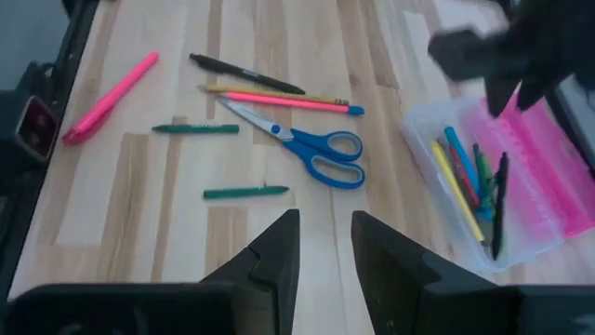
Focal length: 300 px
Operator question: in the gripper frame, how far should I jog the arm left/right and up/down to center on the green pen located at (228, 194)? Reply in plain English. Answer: The alignment correction needed for the green pen located at (228, 194) in the end effector's frame is 3.2 inches to the left and 2.9 inches down.
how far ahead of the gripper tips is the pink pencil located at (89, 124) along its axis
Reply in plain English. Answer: Roughly 7.4 inches ahead of the tips.
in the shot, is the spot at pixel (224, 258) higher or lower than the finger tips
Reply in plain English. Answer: The spot at pixel (224, 258) is lower in the shot.
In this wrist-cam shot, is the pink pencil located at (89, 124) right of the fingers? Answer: no
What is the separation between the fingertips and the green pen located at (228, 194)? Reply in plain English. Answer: Around 8.4 inches to the green pen located at (228, 194).
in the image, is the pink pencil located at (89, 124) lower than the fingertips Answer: No.
